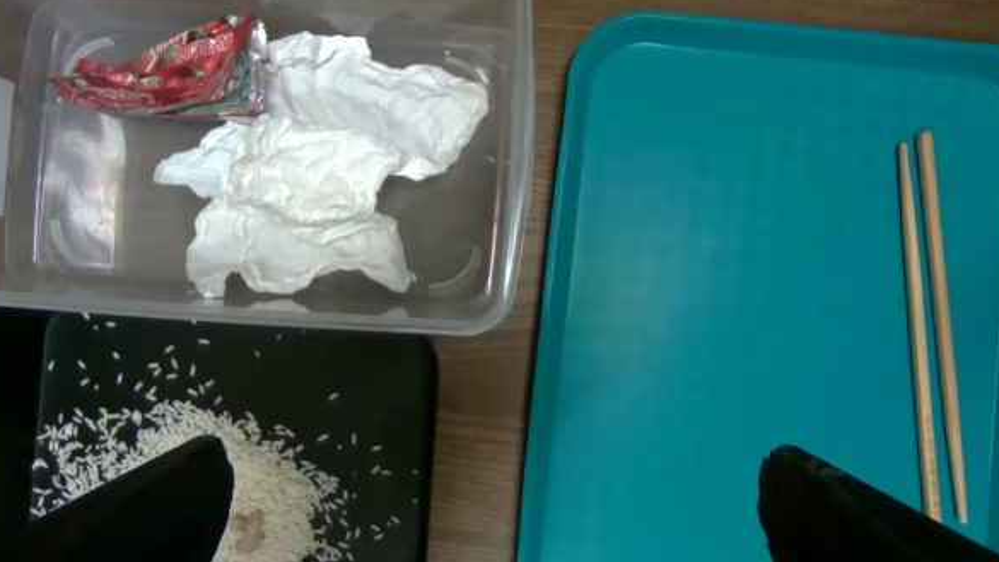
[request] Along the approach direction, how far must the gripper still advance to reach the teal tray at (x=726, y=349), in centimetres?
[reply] 22.1
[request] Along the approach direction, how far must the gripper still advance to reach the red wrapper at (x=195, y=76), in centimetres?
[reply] 26.3
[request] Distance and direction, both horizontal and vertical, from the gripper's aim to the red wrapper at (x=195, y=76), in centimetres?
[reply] left: 17.5; up: 3.4
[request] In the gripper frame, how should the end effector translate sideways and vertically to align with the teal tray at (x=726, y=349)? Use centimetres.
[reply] right: 14.3; down: 12.5
